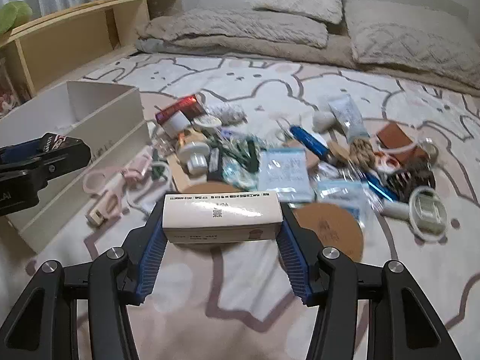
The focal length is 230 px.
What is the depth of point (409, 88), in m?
0.546
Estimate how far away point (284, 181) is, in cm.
28.5
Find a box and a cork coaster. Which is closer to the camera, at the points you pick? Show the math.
Box: pixel (242, 216), depth ≈ 10.1 cm
Cork coaster: pixel (333, 223), depth ≈ 23.0 cm
Comparison: 10.1 < 23.0
Closer: box
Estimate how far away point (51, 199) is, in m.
0.256
